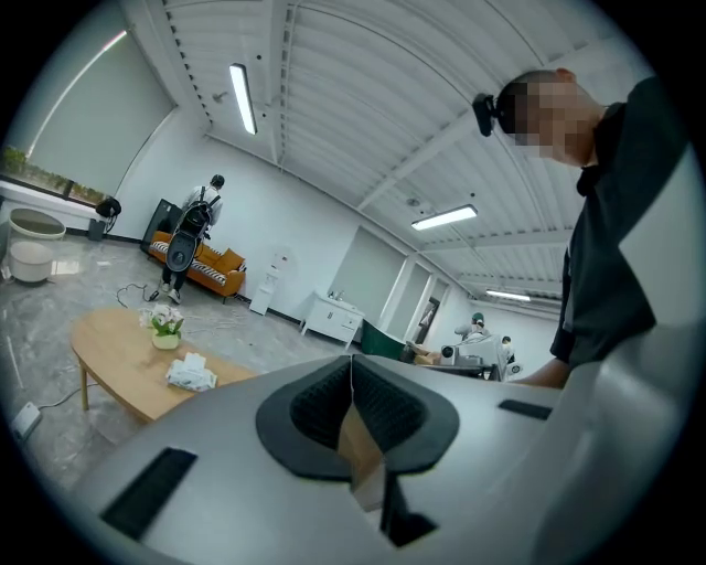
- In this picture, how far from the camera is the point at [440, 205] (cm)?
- 240.1 cm
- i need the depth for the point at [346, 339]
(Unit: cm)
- 320.3 cm
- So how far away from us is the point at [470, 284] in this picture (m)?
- 4.472 m
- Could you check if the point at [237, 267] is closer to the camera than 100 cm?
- no
